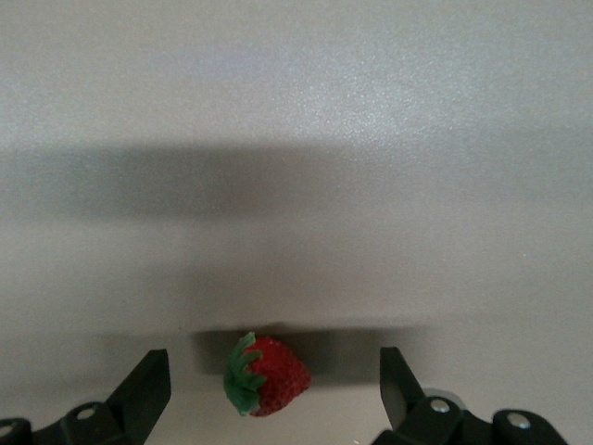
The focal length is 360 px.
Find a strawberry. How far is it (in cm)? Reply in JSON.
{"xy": [266, 375], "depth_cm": 14.2}
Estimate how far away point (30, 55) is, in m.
0.125
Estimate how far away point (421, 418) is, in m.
0.099
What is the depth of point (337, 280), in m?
0.147
